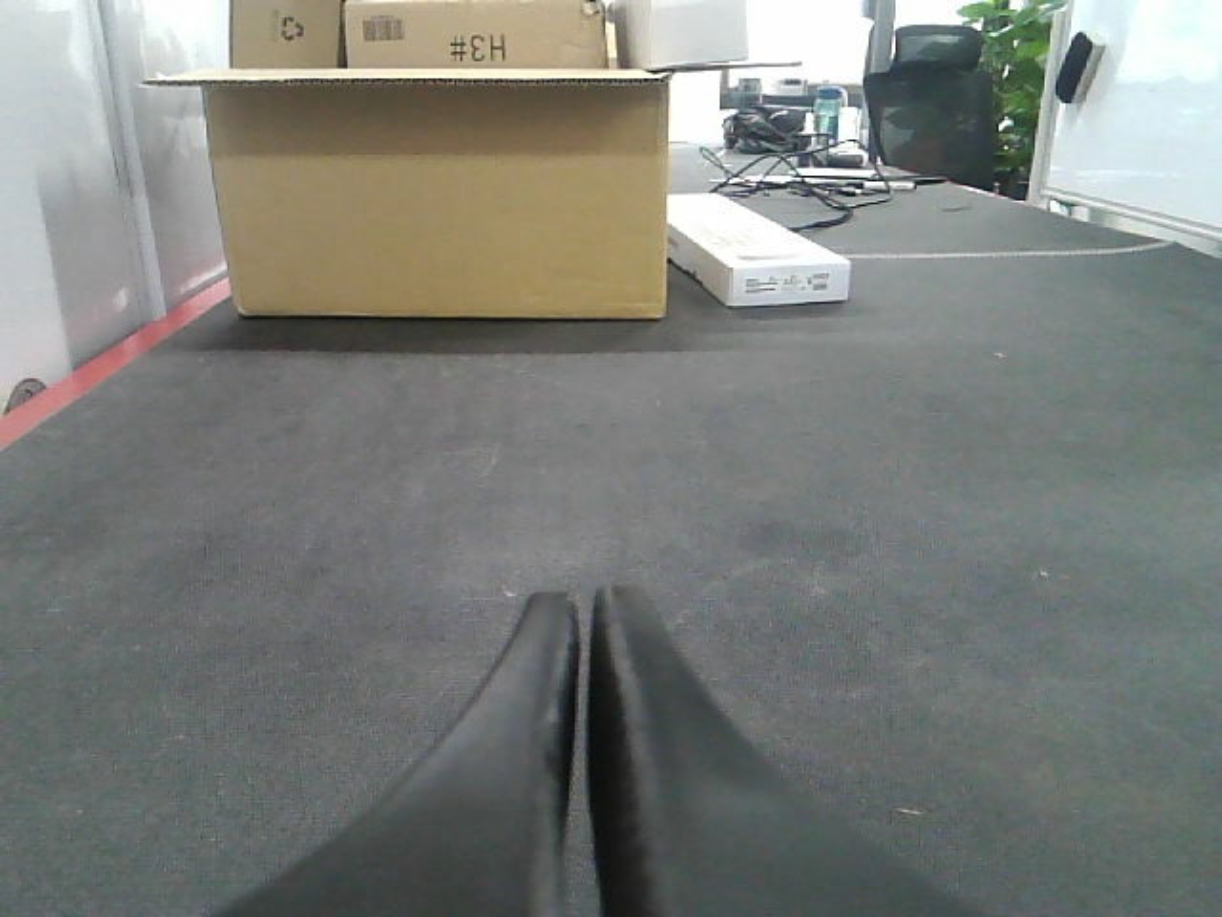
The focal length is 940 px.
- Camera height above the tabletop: 249 mm
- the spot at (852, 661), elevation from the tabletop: 0 mm
